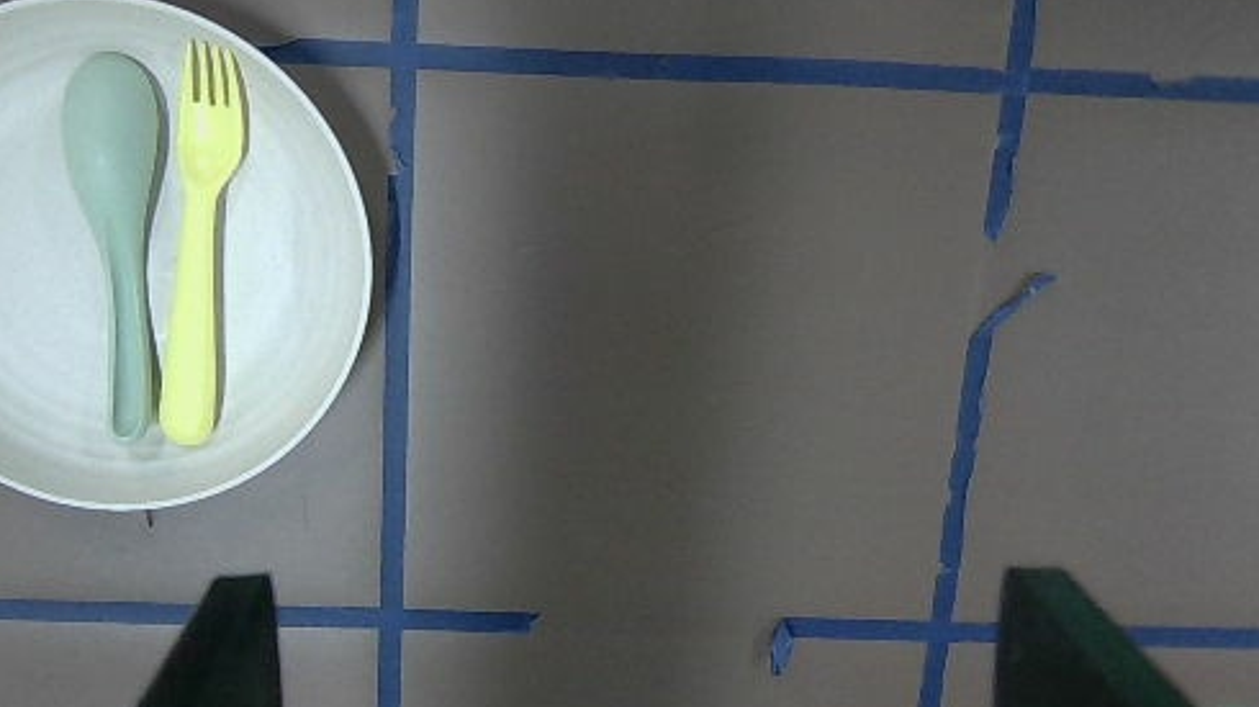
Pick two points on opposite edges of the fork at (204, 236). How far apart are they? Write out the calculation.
True size ≈ 15.3 cm
Edges: (191, 444), (217, 46)
Apparent size = √((217 - 191)² + (444 - 46)²) = 399 px
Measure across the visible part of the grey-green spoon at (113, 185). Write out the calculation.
True size ≈ 14.4 cm
Edges: (113, 52), (113, 428)
Apparent size = 428 - 52 = 376 px
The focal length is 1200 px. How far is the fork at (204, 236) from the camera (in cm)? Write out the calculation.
Distance = focal length · true size / apparent size = 1200 · 15.3 / 399 = 46.0 cm
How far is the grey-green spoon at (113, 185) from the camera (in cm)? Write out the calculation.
Distance = focal length · true size / apparent size = 1200 · 14.4 / 376 = 46.0 cm
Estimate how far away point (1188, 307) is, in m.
0.491
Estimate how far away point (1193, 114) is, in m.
0.471
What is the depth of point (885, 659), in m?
0.526
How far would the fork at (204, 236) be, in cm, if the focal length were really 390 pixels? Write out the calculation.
Distance = focal length · true size / apparent size = 390 · 15.3 / 399 = 15.0 cm
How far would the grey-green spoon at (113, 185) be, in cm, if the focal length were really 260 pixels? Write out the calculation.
Distance = focal length · true size / apparent size = 260 · 14.4 / 376 = 10.0 cm
